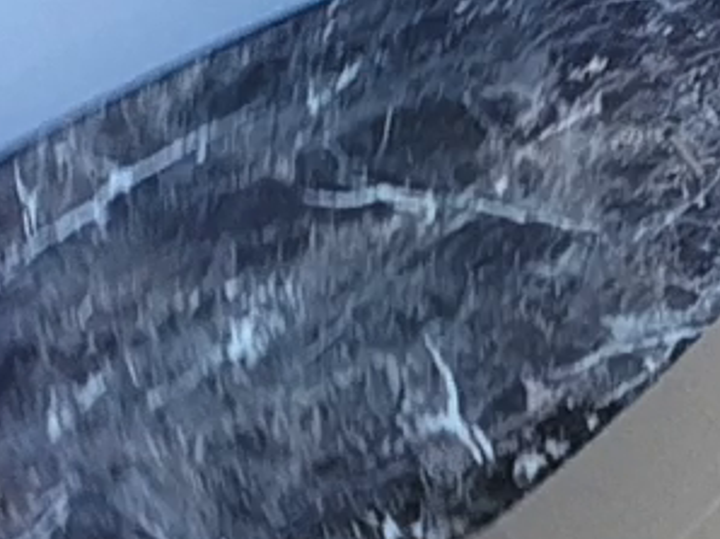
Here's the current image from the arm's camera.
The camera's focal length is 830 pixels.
Prompt: How far from the camera would you say pixel (66, 88) is? Answer in a sentence.
Response: The depth of pixel (66, 88) is 58.5 cm.

Prompt: Compute the depth of pixel (66, 172) in camera coordinates. Answer in a sentence.
Response: The image puts pixel (66, 172) at a depth of 54.2 cm.

Prompt: Guess how far pixel (595, 506) is from the lens. Answer in a sentence.
Response: From the viewpoint of this photo, pixel (595, 506) is 33.3 cm away.

Prompt: If you stretched a string from pixel (88, 421) straight to pixel (595, 506), how long would it be? Tell me briefly.
Response: Straight-line distance, pixel (88, 421) to pixel (595, 506): 26.1 cm.

Prompt: Based on this photo, what's the distance between pixel (713, 42) and pixel (687, 387)? Answer in a sentence.
Response: From pixel (713, 42) to pixel (687, 387) it is 24.1 cm.

Prompt: Depth of pixel (713, 42) from the viewer? Answer in a sentence.
Response: Pixel (713, 42) sits 47.1 cm from the camera.

Prompt: What's the depth of pixel (407, 279) in this frame? Answer in a sentence.
Response: In this image, the depth of pixel (407, 279) is roughly 42.5 cm.

Prompt: Give the depth of pixel (687, 387) relative to the camera. Answer in a sentence.
Response: Pixel (687, 387) sits 35.2 cm from the camera.

